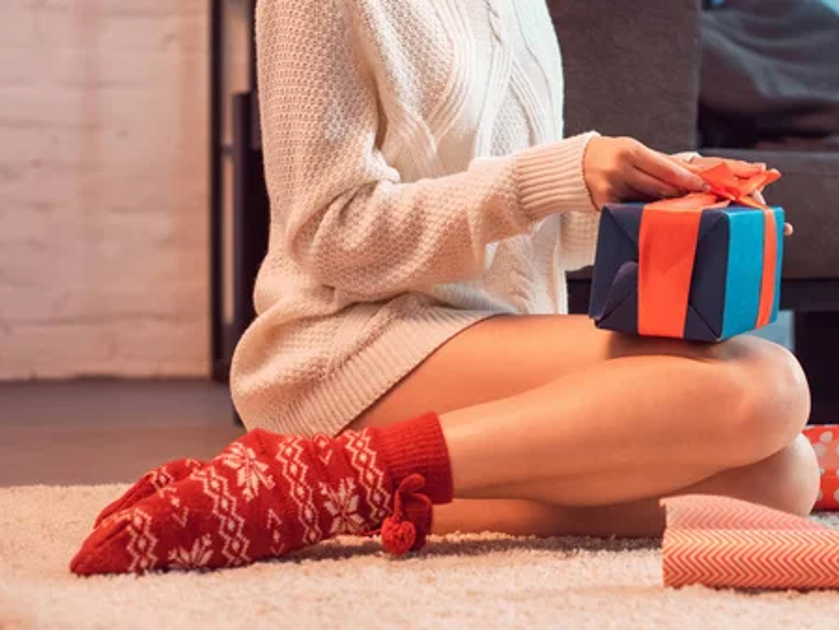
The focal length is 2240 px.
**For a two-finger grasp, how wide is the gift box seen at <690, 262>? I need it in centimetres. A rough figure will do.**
13 cm wide.

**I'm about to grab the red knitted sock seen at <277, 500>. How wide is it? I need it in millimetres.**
About 103 mm across.

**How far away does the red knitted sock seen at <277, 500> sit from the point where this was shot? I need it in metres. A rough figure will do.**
Depth: 1.88 m.

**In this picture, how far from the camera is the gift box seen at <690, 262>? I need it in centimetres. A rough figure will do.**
About 192 cm.

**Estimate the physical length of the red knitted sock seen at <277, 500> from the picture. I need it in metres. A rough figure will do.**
around 0.32 m

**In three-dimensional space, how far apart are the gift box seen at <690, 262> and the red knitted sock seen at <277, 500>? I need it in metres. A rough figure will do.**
Around 0.40 m, point to point.

